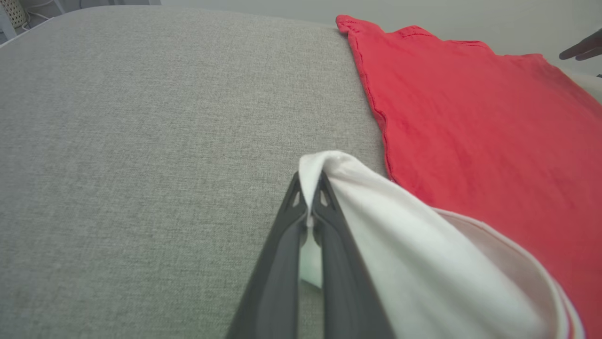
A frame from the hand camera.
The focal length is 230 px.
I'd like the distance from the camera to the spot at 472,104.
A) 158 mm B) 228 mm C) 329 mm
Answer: B) 228 mm
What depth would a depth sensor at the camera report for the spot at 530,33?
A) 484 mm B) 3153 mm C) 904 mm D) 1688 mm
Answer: A) 484 mm
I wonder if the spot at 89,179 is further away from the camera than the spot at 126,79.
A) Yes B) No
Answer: B) No
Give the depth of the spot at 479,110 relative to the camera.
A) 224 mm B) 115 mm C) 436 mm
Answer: A) 224 mm
